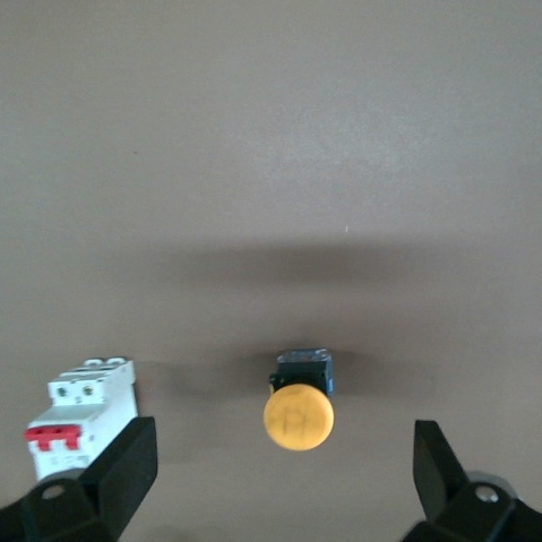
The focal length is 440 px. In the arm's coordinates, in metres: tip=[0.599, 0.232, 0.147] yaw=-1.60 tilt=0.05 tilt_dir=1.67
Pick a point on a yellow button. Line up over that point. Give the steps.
Yellow button: at (299, 412)
Where the gripper would land: (312, 329)
Error right in the image ≈ -0.003 m
Error up in the image ≈ -0.027 m
Image right, in the arm's axes = (cos(yaw), sin(yaw)) = (cos(-1.60), sin(-1.60)) = (-0.029, -1.000)
Image up, in the arm's axes = (-sin(yaw), cos(yaw)) = (1.000, -0.029)
Move = error right × image right + error up × image up = -0.003 × (-0.029, -1.000) + (-0.027) × (1.000, -0.029) = (-0.027, 0.004) m
New position = tip + move = (0.599, 0.232) + (-0.027, 0.004) = (0.572, 0.236) m
Length of the move = √((-0.027)² + 0.004²) = 0.027 m
Lined up before the move (within 0.02 m)? 0.027 ≥ 0.02, so no
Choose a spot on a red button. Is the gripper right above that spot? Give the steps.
Red button: at (42, 435)
Where the gripper would land: (312, 329)
Error right in the image ≈ -0.157 m
Error up in the image ≈ -0.045 m
Image right, in the arm's axes = (cos(yaw), sin(yaw)) = (cos(-1.60), sin(-1.60)) = (-0.029, -1.000)
Image up, in the arm's axes = (-sin(yaw), cos(yaw)) = (1.000, -0.029)
Move = error right × image right + error up × image up = -0.157 × (-0.029, -1.000) + (-0.045) × (1.000, -0.029) = (-0.040, 0.158) m
New position = tip + move = (0.599, 0.232) + (-0.040, 0.158) = (0.559, 0.390) m
Length of the move = √((-0.040)² + 0.158²) = 0.163 m
Lined up (within 0.02 m)? 0.163 ≥ 0.02, so no
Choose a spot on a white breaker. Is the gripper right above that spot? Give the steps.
White breaker: at (93, 395)
Where the gripper would land: (312, 329)
Error right in the image ≈ -0.141 m
Error up in the image ≈ -0.033 m
Image right, in the arm's axes = (cos(yaw), sin(yaw)) = (cos(-1.60), sin(-1.60)) = (-0.029, -1.000)
Image up, in the arm's axes = (-sin(yaw), cos(yaw)) = (1.000, -0.029)
Move = error right × image right + error up × image up = -0.141 × (-0.029, -1.000) + (-0.033) × (1.000, -0.029) = (-0.029, 0.142) m
New position = tip + move = (0.599, 0.232) + (-0.029, 0.142) = (0.570, 0.374) m
Length of the move = √((-0.029)² + 0.142²) = 0.145 m
Lined up (within 0.02 m)? 0.145 ≥ 0.02, so no
